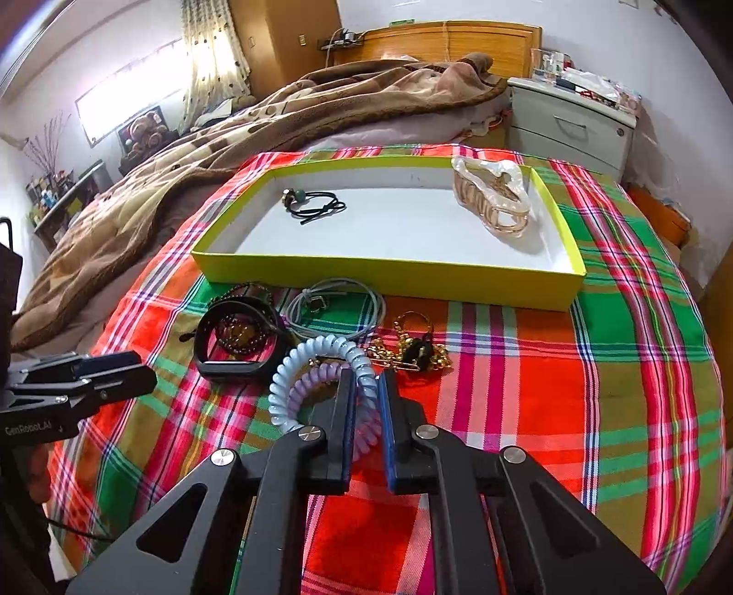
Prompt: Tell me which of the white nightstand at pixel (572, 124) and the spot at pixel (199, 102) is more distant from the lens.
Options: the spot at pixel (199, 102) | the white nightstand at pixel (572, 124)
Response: the spot at pixel (199, 102)

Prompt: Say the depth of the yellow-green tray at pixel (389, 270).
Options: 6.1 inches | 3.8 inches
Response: 6.1 inches

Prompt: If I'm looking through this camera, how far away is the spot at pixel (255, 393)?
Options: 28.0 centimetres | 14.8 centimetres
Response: 14.8 centimetres

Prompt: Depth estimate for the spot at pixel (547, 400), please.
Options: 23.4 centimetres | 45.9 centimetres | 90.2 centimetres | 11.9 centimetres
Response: 11.9 centimetres

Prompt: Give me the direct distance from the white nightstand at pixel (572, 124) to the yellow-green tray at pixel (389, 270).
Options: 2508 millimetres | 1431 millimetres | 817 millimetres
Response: 817 millimetres

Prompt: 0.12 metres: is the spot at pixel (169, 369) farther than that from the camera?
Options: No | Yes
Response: Yes

